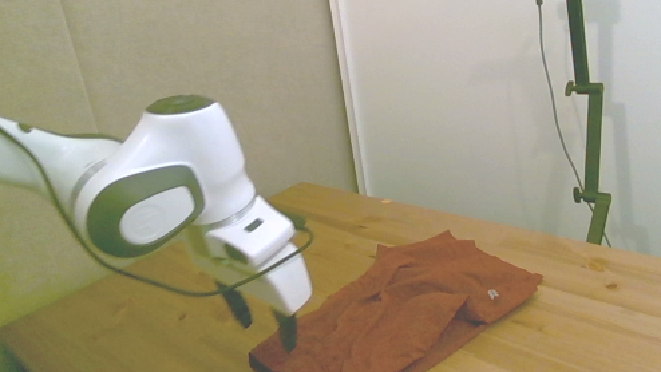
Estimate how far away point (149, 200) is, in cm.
49.9
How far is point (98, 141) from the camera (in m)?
0.592
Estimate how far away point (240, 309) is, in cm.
71.4
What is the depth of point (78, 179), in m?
0.527
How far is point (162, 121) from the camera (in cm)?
52.8
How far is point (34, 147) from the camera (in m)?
0.534
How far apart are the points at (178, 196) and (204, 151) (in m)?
0.052
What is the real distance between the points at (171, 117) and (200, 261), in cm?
24.7
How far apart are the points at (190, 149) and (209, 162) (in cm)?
2.5
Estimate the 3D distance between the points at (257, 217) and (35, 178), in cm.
22.8
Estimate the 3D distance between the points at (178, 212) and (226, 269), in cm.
15.8
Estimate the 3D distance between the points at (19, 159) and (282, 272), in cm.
28.8
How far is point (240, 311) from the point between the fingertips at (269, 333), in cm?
5.0
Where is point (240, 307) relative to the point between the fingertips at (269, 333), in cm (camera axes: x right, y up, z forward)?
-4.1, 3.4, 0.5
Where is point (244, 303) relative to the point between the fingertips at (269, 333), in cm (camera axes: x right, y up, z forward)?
-3.7, 3.8, 1.0
